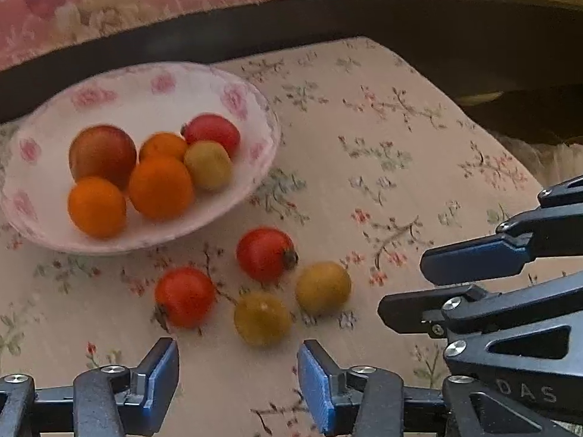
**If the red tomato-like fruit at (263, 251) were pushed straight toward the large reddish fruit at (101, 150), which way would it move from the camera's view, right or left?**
left

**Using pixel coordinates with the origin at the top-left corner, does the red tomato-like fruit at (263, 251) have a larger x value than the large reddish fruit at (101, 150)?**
yes

